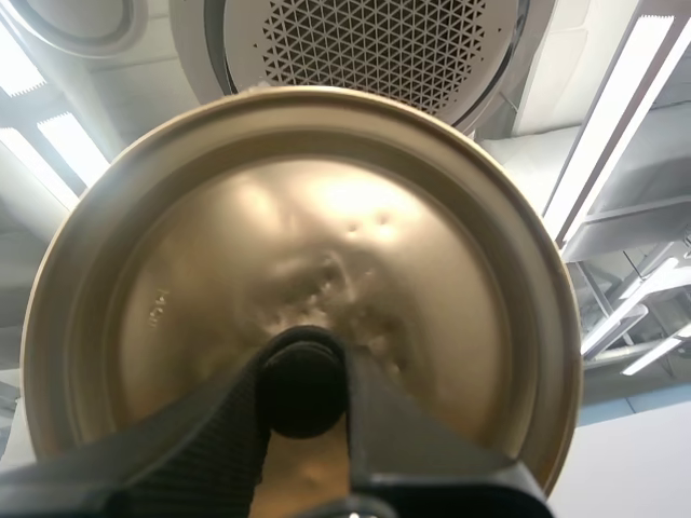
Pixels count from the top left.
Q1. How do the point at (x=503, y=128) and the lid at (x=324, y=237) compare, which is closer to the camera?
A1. the lid at (x=324, y=237)

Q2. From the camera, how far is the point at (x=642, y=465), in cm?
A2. about 40cm

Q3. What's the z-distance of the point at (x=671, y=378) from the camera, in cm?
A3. about 390cm

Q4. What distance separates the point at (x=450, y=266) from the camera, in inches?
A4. about 6in

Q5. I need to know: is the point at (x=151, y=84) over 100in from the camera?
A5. no

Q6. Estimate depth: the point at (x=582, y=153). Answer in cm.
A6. about 145cm

